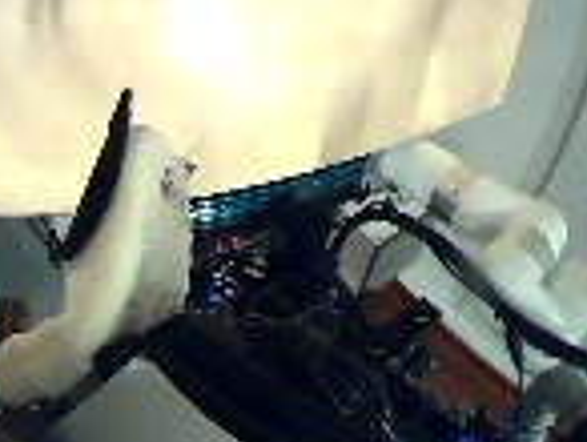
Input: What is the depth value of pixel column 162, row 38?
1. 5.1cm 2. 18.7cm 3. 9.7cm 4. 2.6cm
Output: 2
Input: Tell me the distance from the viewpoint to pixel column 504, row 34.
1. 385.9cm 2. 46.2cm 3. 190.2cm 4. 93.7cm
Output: 2
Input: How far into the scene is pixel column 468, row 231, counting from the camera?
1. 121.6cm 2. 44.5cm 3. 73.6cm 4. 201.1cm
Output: 2
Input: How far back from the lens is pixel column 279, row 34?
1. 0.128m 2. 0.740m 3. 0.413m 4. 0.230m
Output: 4
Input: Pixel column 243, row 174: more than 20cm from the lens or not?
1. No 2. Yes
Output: 2
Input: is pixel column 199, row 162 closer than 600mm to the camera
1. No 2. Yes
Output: 2
